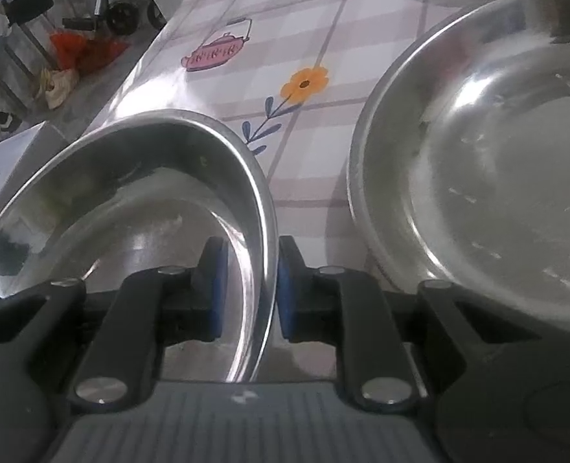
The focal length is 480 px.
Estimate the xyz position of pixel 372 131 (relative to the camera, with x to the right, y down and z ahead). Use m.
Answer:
(0.039, -0.043, 0.208)

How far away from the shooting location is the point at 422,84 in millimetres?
223

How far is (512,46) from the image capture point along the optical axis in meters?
0.215

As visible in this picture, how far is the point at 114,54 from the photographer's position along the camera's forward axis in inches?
78.27

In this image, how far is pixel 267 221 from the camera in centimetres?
13.7

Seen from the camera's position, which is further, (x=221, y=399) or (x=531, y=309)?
(x=531, y=309)

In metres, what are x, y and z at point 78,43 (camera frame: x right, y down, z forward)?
(-0.940, -0.828, 1.926)

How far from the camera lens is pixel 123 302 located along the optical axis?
8.3cm

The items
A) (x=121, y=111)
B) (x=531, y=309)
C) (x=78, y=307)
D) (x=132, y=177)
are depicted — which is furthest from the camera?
(x=121, y=111)

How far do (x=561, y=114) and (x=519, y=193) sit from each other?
48 millimetres

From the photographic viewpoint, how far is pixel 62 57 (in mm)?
1954

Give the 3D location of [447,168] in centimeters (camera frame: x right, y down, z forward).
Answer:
(7.4, -2.7, 21.1)

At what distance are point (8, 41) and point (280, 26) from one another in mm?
2284

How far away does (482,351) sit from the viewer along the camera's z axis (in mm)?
68

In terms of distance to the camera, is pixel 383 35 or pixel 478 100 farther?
pixel 383 35

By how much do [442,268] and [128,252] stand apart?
128 mm

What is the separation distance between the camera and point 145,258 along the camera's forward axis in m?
0.192

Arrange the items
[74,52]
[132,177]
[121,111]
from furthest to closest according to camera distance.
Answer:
[74,52] > [121,111] > [132,177]

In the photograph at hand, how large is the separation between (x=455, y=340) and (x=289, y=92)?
26.3 cm

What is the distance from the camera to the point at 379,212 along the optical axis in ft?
0.617

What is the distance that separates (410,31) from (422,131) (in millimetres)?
108

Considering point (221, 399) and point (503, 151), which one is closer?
point (221, 399)

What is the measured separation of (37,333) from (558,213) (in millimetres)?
182
